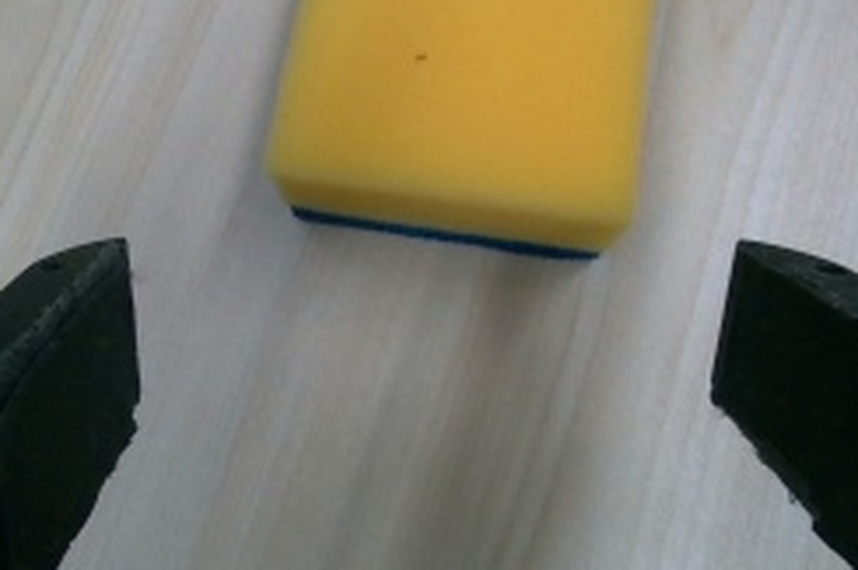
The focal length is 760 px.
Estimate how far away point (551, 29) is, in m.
0.144
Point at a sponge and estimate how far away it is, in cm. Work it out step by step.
Location: (478, 26)
Edge pixels: (300, 3), (648, 39)
Apparent span = sqrt((648 - 300)**2 + (39 - 3)**2) = 350 px
Physical span ~ 6.8 cm
Distance from the camera = focal length * physical span / apparent span = 760 * 6.8 / 350 = 14.8 cm
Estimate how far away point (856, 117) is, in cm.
17.0
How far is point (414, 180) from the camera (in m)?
0.140
